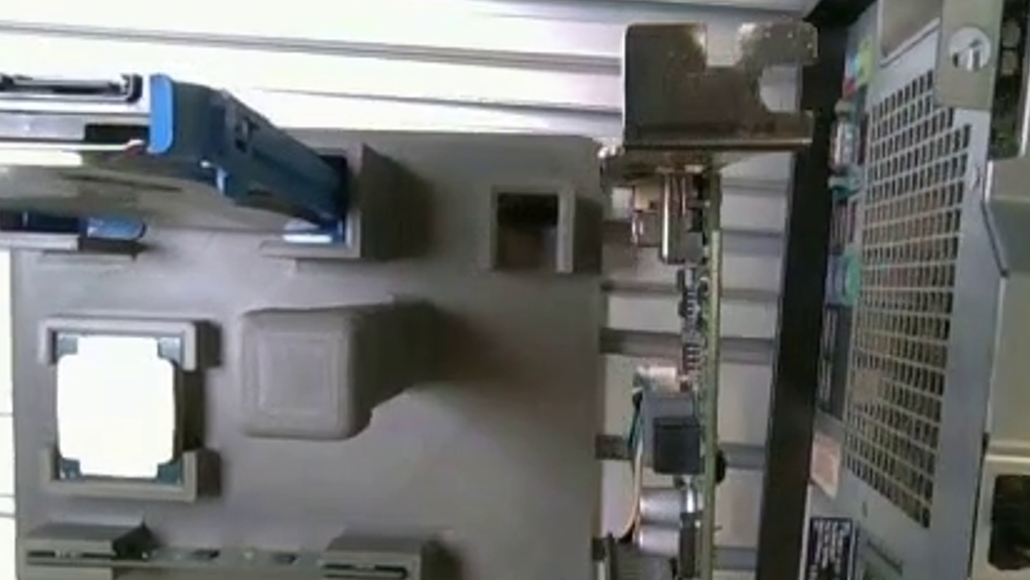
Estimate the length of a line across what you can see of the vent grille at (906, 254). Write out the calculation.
True span ≈ 11.0 cm
Edge pixels: (881, 494), (926, 74)
Span in the image = √((926 − 881)² + (494 − 74)²) = 422 px
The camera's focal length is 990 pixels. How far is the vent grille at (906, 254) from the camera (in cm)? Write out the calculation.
Depth = focal length × true span / span in the image = 990 × 11.0 / 422 = 25.8 cm
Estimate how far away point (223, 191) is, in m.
0.228
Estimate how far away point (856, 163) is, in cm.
31.4
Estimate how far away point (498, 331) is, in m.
0.360
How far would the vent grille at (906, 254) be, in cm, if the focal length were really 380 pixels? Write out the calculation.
Depth = focal length × true span / span in the image = 380 × 11.0 / 422 = 9.9 cm
